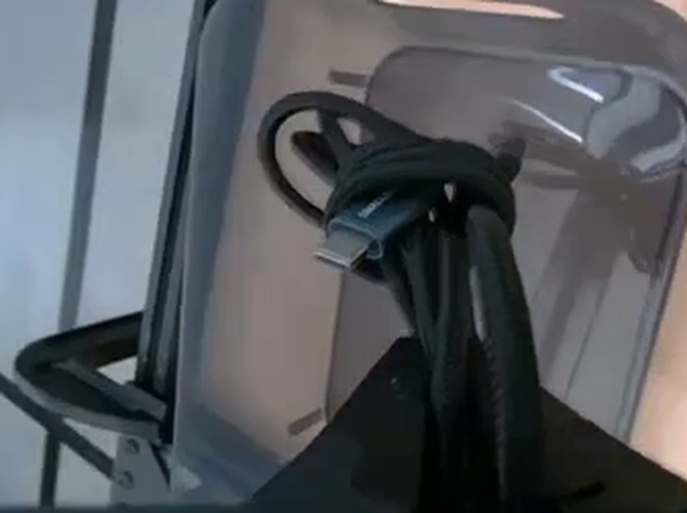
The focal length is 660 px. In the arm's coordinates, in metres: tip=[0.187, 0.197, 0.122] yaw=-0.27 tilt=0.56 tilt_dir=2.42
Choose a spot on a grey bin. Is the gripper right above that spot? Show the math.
Grey bin: pixel (567, 68)
Where the gripper would land: (613, 269)
Gap right in the picture: about -0.017 m
Gap up in the picture: about 0.069 m
Picture right, in the arm's axes = (cos(yaw), sin(yaw)) = (cos(-0.27), sin(-0.27)) = (0.964, -0.267)
Picture up, in the arm's axes = (-sin(yaw), cos(yaw)) = (0.267, 0.964)
Move = gap right * picture right + gap up * picture up = -0.017 * (0.964, -0.267) + 0.069 * (0.267, 0.964) = (0.002, 0.071) m
Target = tip + move = (0.187, 0.197) + (0.002, 0.071) = (0.189, 0.268) m
Length of the move = sqrt(0.002^2 + 0.071^2) = 0.071 m
Lined up (within 0.02 m)? 0.071 >= 0.02, so no
